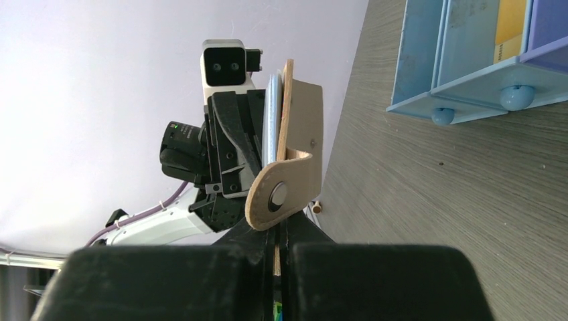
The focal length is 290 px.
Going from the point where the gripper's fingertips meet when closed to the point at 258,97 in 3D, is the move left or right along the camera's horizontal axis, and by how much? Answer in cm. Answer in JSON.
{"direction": "left", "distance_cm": 2.2}

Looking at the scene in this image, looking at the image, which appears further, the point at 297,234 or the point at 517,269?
the point at 517,269

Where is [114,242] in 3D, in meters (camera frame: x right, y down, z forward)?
(-0.258, 0.123, 0.433)

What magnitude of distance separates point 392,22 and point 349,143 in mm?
241

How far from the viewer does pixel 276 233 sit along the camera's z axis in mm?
89

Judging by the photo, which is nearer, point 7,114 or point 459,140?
point 459,140

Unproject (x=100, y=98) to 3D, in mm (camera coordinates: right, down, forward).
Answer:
(-464, -157, 717)

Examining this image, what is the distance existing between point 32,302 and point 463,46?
1.141 m

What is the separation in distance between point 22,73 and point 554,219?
982 millimetres

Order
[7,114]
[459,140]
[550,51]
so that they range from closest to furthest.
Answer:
1. [550,51]
2. [459,140]
3. [7,114]

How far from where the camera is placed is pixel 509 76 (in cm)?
18.0

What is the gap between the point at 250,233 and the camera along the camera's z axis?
0.086 metres

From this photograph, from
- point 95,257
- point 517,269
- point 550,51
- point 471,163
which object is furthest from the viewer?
point 471,163

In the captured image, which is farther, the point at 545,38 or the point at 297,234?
the point at 545,38

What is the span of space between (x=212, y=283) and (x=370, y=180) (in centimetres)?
48.2

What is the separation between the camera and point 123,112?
73.2cm

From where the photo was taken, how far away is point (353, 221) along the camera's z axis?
531 millimetres

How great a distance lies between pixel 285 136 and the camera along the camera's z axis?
0.406ft

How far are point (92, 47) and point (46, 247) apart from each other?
578mm

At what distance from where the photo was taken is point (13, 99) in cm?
70.1

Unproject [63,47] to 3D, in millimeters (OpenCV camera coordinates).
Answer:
(-525, -270, 677)

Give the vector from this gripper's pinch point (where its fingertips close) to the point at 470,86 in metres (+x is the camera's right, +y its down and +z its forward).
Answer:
(0.135, -0.070, 0.055)

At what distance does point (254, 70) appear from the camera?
0.303 m

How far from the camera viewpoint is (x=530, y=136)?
0.223 meters

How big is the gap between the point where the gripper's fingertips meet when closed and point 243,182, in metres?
0.110

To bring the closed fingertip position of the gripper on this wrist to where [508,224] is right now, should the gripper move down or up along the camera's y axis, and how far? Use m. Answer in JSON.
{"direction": "down", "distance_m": 0.034}

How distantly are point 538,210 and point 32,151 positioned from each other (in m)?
0.995
